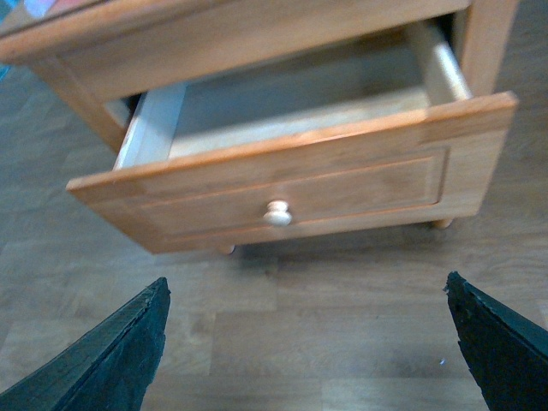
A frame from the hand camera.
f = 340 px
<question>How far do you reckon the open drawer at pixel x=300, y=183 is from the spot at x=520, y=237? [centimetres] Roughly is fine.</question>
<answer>47</answer>
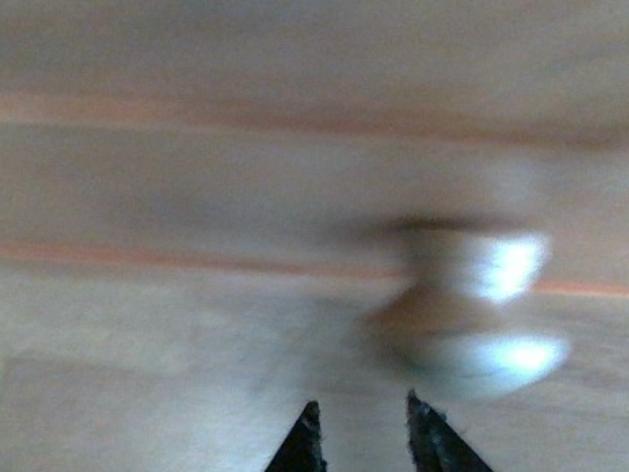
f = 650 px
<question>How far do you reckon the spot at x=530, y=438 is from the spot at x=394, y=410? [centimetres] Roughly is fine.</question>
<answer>9</answer>
